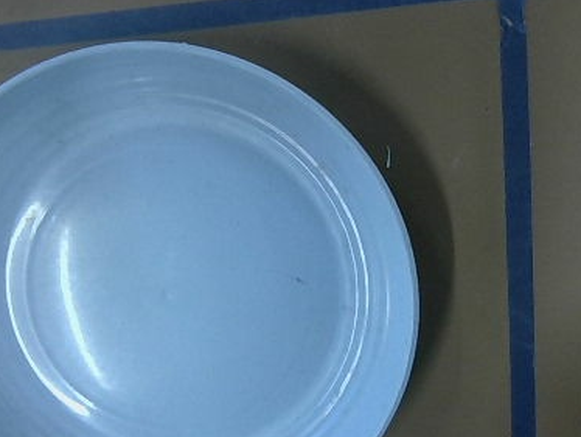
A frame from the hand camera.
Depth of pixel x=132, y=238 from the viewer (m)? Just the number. 0.292
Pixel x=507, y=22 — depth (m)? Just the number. 0.271
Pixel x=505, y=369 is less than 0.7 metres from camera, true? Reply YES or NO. YES.
